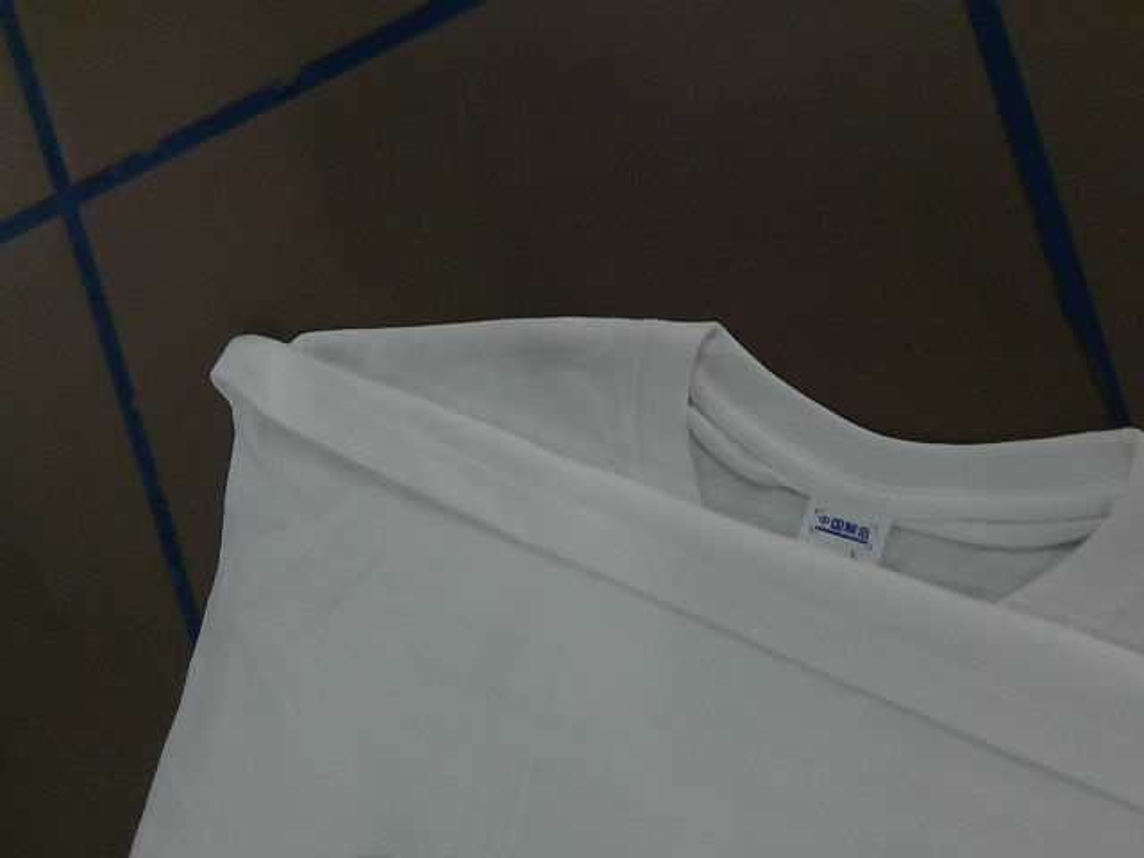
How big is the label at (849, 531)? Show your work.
Actual span ~ 3.0 cm
Edge pixels: (803, 518), (883, 541)
Apparent span = sqrt((883 - 803)**2 + (541 - 518)**2) = 83 px
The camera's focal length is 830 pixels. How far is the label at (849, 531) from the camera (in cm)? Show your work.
Depth = focal length * actual span / apparent span = 830 * 3.0 / 83 = 30.0 cm
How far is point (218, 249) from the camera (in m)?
0.37
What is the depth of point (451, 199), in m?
0.34
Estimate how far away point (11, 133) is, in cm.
39.4
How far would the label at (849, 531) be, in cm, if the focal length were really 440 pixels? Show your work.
Depth = focal length * actual span / apparent span = 440 * 3.0 / 83 = 15.9 cm
